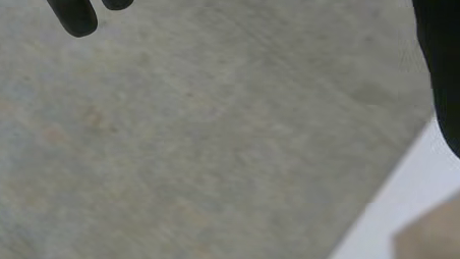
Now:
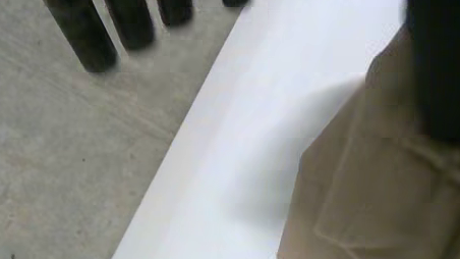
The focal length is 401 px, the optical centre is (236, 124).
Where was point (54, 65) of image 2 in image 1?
[322, 79]
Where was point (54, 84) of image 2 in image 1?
[320, 94]
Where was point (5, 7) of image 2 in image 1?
[293, 30]
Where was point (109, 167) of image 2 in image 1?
[352, 167]
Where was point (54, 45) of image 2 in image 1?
[324, 62]
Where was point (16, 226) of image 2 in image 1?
[280, 200]
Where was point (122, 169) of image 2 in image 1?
[362, 170]
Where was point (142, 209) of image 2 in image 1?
[378, 207]
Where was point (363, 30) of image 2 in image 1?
out of view
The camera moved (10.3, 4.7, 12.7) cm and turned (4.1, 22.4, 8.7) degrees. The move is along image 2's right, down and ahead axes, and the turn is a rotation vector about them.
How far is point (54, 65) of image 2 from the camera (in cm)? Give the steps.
Same point in image 1: (322, 79)
Lens distortion: small
Without the rotation = (322, 79) rotated by (-4.1, -22.4, -8.7) degrees = (158, 108)
Shift in x = 158 - 54 = 104 px
Pixels from centre = 158 - 236 = -78 px
Depth = (focal length * move right - pixels from centre * move ahead) / shift = (401 * 10.3 - (-78) * 12.7) / 104 = (4130.3 - (-990.6)) / 104 = 5120.9 / 104 = 49.2 cm
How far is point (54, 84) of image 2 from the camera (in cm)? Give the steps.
Same point in image 1: (320, 94)
Lens distortion: small
Without the rotation = (320, 94) rotated by (-4.1, -22.4, -8.7) degrees = (158, 123)
Shift in x = 158 - 54 = 104 px
Pixels from centre = 158 - 236 = -78 px
Depth = (focal length * move right - pixels from centre * move ahead) / shift = (401 * 10.3 - (-78) * 12.7) / 104 = (4130.3 - (-990.6)) / 104 = 5120.9 / 104 = 49.2 cm
